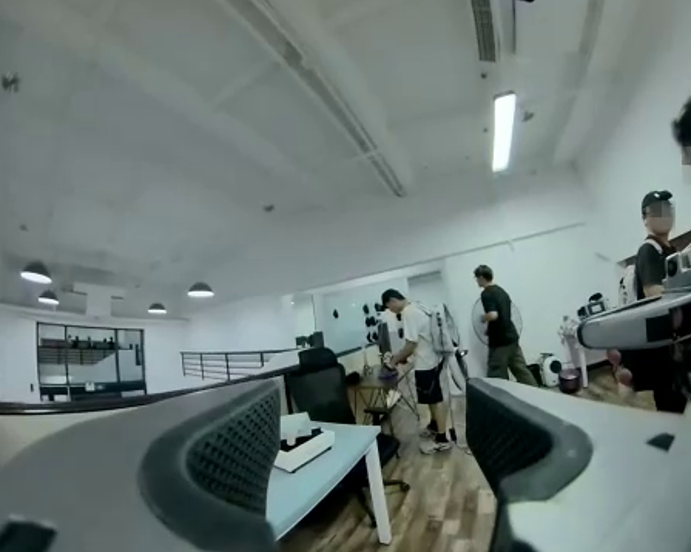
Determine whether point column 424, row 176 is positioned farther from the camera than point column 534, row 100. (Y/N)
Y
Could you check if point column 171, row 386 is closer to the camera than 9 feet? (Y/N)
N
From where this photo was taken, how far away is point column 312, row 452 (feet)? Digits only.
2.7
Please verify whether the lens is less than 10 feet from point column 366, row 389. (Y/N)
Y
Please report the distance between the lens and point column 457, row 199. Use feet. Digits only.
11.2
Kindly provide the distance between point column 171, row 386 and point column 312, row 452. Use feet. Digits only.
27.8
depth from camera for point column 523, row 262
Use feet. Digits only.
9.4
